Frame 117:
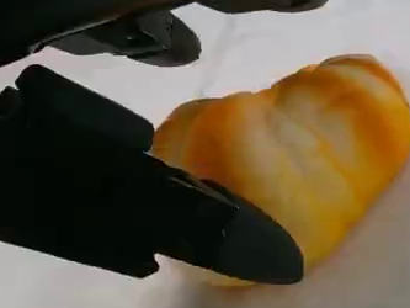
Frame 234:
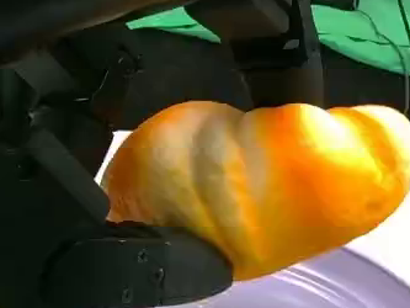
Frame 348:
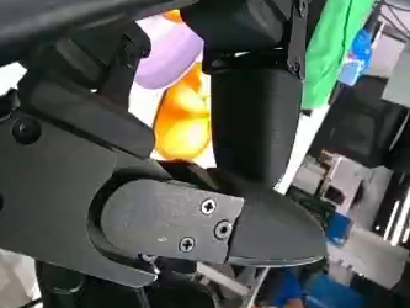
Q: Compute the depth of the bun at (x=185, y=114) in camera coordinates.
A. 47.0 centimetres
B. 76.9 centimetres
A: A.
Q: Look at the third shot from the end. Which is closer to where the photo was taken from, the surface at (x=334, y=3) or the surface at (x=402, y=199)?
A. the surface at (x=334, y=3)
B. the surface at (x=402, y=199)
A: B.
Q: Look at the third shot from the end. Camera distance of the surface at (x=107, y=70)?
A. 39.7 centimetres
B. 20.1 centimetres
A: A.
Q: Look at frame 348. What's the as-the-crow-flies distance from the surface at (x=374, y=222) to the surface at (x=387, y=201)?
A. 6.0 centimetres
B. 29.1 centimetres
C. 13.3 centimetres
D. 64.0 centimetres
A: B.
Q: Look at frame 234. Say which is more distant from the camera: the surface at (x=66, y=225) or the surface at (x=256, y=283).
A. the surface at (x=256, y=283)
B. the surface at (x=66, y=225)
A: A.
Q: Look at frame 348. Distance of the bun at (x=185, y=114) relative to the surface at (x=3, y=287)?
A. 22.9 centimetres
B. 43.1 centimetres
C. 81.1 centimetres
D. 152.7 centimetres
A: D.
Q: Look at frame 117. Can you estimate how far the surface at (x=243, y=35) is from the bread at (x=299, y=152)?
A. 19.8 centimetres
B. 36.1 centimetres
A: A.
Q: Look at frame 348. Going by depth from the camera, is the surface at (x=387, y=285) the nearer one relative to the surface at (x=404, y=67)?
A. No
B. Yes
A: A.
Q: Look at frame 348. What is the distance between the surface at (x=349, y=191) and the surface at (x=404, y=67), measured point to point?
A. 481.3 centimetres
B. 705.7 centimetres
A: A.
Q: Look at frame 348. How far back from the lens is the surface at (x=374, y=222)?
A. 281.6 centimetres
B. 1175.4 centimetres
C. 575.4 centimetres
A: C.
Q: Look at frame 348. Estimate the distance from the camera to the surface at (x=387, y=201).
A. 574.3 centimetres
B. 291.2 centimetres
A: A.
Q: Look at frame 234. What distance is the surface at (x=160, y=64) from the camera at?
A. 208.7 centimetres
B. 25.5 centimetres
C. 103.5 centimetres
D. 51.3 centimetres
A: D.
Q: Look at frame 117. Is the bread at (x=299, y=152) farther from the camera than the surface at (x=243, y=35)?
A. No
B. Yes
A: A.
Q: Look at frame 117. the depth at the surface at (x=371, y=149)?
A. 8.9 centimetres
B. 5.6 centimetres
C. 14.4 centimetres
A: C.
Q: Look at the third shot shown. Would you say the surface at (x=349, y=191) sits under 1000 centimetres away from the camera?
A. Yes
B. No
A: A.
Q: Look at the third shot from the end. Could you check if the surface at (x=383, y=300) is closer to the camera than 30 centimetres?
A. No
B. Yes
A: B.
